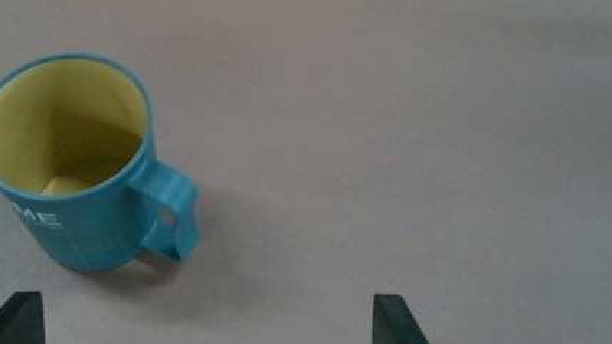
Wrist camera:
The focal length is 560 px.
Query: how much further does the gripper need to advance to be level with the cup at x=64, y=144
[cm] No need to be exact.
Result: Approximately 17 centimeters.
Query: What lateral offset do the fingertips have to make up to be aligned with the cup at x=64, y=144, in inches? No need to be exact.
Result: My estimate is 4 inches left.
